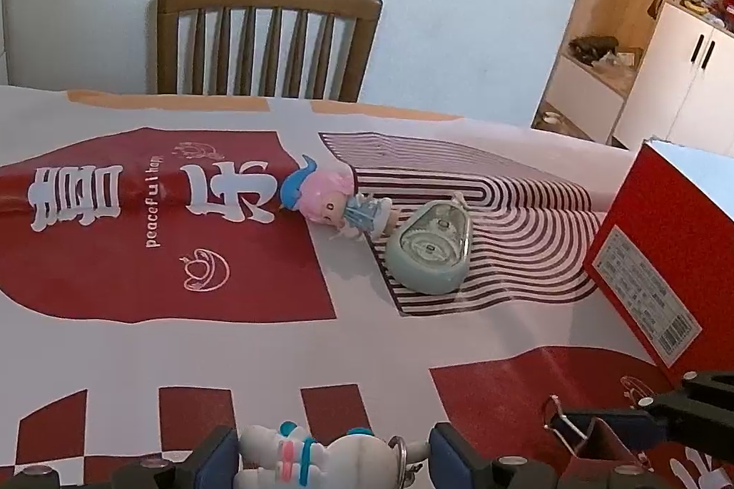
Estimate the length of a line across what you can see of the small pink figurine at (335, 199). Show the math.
True span ≈ 7.4 cm
Endpoints: (287, 177), (394, 226)
Apparent span = √((394 - 287)² + (226 - 177)²) = 118 px
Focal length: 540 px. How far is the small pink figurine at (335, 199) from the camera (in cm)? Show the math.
Depth = focal length · true span / apparent span = 540 · 7.4 / 118 = 33.9 cm
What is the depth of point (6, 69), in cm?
85.3
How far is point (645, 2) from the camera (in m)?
2.232
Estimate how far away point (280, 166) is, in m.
0.352
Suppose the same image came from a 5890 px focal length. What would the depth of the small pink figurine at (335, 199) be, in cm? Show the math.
Depth = focal length · true span / apparent span = 5890 · 7.4 / 118 = 369.4 cm
